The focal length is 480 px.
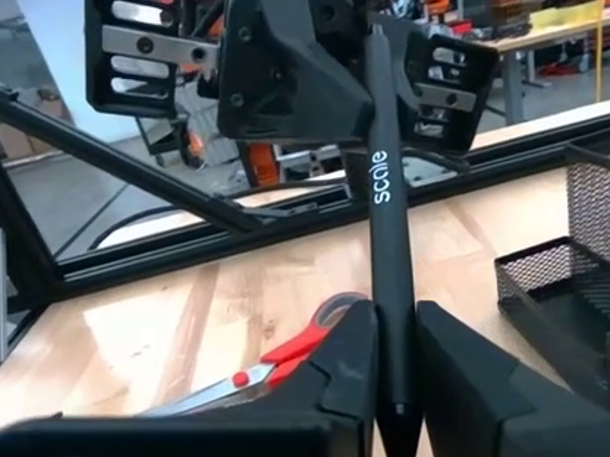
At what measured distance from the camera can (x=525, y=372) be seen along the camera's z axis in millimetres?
67

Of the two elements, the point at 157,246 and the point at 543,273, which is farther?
the point at 157,246

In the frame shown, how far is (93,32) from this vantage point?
186 millimetres

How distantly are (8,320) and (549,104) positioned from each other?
366.4 centimetres

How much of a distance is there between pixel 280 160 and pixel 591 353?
2001 mm

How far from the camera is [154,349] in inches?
14.83

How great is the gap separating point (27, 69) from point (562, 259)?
5230 mm

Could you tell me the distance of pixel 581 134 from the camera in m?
0.513

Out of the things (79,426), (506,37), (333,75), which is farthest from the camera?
(506,37)

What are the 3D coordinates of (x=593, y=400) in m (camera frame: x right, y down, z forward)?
(0.138, 0.083, 0.213)

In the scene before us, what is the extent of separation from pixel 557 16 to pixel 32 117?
2207 mm

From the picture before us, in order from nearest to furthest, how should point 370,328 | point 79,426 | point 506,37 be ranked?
point 79,426
point 370,328
point 506,37

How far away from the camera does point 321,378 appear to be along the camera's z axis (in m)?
0.068

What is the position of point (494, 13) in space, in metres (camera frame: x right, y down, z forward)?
(0.945, -1.068, 2.292)

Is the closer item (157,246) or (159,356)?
(159,356)

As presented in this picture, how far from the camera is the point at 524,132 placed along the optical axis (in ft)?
1.931

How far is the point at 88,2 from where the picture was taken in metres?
0.181

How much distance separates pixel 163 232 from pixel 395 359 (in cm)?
48.8

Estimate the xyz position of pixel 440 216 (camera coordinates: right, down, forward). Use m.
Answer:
(0.132, -0.012, 0.449)

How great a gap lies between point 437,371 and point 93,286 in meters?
0.486

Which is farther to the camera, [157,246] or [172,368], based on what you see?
[157,246]

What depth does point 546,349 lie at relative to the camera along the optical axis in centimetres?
25.1

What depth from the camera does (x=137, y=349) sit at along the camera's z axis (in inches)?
15.10
